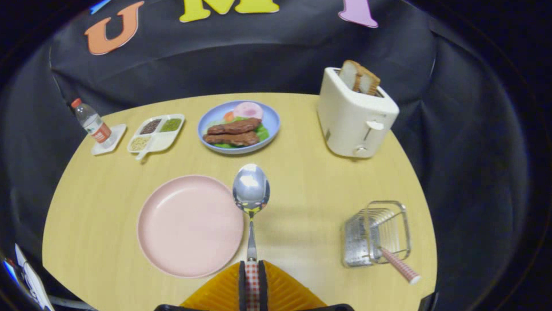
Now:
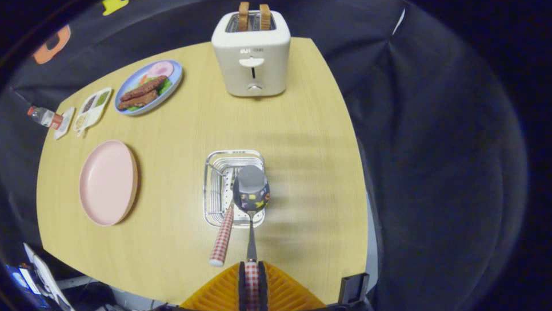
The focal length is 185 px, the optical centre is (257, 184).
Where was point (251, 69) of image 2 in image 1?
[367, 132]
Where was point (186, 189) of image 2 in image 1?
[304, 242]
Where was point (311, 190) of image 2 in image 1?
[403, 238]
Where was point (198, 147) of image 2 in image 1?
[313, 200]
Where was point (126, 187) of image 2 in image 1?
[219, 236]
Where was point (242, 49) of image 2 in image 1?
[370, 111]
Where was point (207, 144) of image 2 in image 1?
[317, 201]
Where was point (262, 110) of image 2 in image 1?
[359, 172]
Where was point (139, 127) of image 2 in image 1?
[233, 168]
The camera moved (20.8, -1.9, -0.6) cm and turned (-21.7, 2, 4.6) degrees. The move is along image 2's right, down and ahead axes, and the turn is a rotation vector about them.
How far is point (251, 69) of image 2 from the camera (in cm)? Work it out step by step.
In image 1: (367, 132)
Lens distortion: too large to triangulate
Estimated depth ≈ 25.5 cm
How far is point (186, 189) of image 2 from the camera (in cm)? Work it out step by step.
In image 1: (304, 242)
Lens distortion: too large to triangulate
Estimated depth ≈ 32.8 cm
